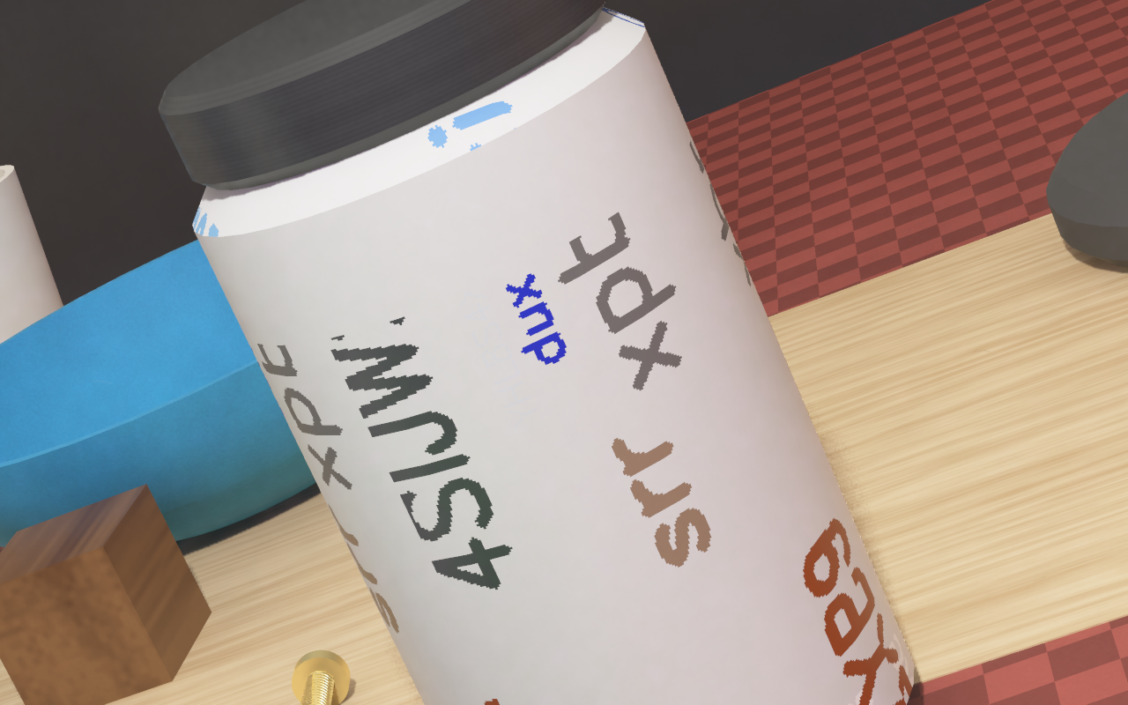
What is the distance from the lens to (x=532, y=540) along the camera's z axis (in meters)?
0.373

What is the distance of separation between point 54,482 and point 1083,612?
0.908ft

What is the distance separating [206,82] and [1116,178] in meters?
0.251

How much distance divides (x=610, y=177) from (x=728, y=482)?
48 millimetres

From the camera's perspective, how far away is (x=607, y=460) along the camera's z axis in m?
0.370

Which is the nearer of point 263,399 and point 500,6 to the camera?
point 500,6

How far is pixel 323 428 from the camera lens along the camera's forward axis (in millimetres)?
381

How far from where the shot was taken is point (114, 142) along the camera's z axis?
3.321ft

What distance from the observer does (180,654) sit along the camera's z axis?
22.79 inches

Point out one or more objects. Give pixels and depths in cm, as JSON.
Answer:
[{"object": "block", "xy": [97, 604], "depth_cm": 56.6}]

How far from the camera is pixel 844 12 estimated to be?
977 millimetres

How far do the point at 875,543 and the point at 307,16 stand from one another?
15.5 cm

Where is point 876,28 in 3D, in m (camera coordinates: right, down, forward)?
(0.117, -0.121, 0.979)

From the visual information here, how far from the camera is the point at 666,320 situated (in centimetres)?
37.3

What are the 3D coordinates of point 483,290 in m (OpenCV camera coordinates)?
(-0.011, -0.009, 0.362)

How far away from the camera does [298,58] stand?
1.180 feet

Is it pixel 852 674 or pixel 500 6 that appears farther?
pixel 852 674
